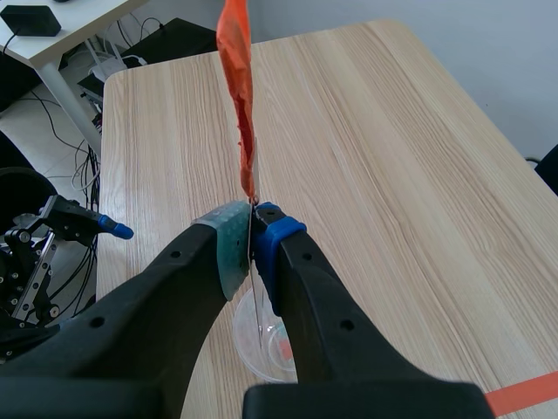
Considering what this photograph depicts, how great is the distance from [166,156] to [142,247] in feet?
0.506

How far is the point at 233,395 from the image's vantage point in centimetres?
34.1

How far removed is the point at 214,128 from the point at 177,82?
150 millimetres

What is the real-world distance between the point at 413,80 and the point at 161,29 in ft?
3.471

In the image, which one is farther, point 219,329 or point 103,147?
point 103,147

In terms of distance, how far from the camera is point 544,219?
432mm

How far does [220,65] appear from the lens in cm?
64.3

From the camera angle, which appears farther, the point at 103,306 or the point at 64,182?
the point at 64,182

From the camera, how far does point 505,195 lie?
45.5 cm

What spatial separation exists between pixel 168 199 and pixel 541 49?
30.55 inches

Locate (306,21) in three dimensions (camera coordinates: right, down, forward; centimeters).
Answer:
(7.8, -66.4, 120.8)

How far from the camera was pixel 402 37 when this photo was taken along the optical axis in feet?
2.188

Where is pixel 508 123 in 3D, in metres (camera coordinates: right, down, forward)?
(0.544, -0.204, 0.817)

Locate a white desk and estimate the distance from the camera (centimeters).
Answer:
[65, 30], 76.7 centimeters

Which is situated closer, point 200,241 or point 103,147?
point 200,241

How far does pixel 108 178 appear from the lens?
50.5 cm

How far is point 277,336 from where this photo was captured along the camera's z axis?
0.369m

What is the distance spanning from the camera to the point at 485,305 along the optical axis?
0.378 m
